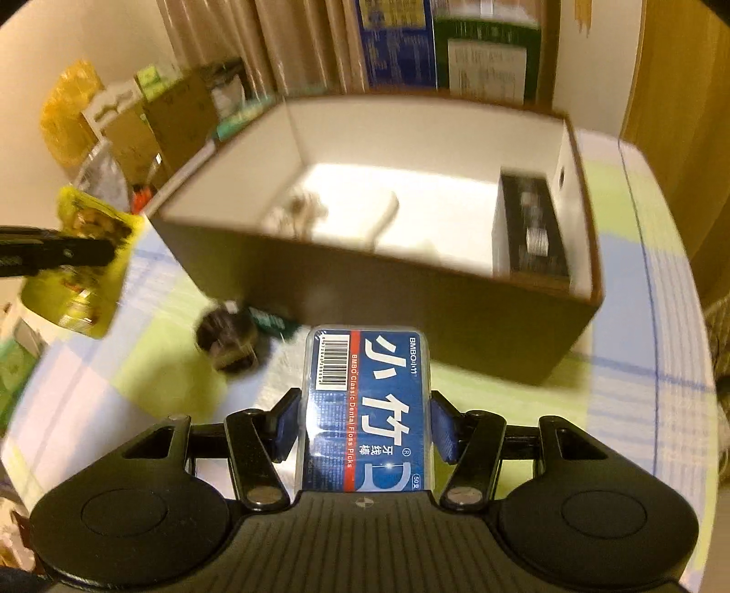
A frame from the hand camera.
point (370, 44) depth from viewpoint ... 32.8 centimeters
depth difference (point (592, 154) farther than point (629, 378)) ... 17.9 centimeters
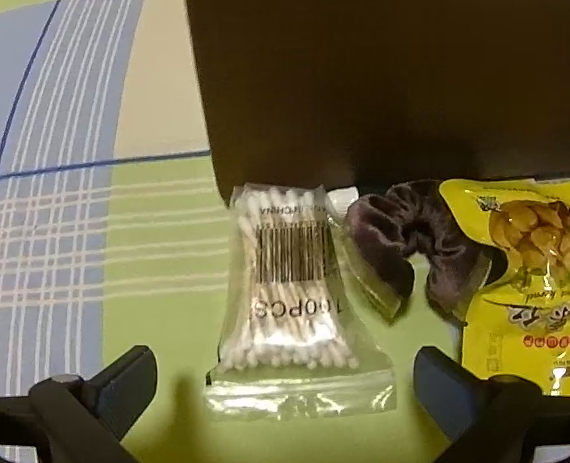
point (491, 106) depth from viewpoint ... 18.4 centimeters
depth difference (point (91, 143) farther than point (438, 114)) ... 6.3 centimeters
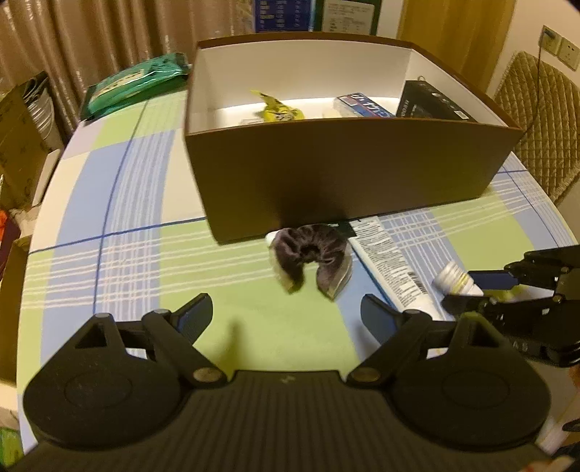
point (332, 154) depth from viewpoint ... 18.3 centimeters
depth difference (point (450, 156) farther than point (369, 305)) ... 8.3 centimeters
